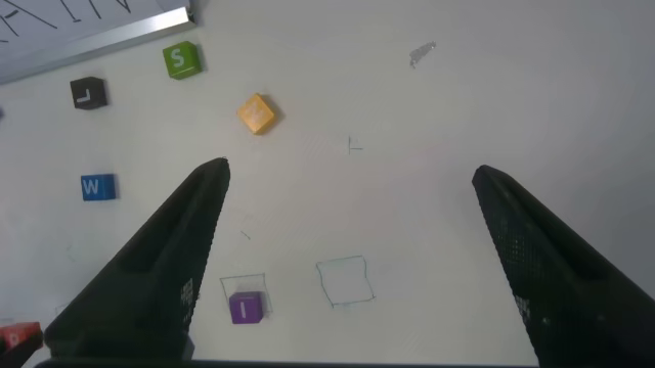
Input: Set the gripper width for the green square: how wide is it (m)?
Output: 0.033
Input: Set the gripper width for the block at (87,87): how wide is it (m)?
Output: 0.032
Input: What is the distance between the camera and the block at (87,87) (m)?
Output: 0.355
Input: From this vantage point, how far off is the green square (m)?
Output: 0.331
